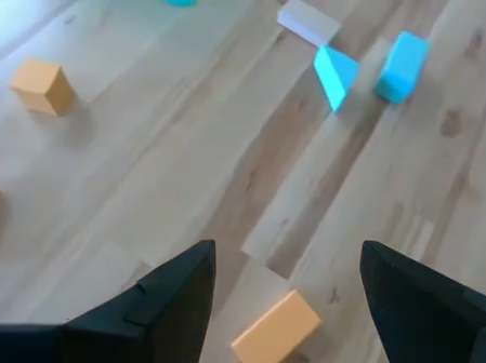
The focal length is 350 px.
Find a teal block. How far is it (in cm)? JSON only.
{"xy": [336, 66], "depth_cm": 31.7}
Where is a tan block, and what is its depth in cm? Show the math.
Position in the image: (39, 84)
Edge pixels: (36, 111), (48, 62)
Apparent size = √((48 - 36)² + (111 - 62)²) = 50 px
Actual size ≈ 4.1 cm
Depth = focal length × actual size / apparent size = 350 × 4.1 / 50 = 28.7 cm
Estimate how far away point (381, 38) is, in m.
0.377
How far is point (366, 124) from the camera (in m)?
0.335
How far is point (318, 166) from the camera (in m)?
0.312
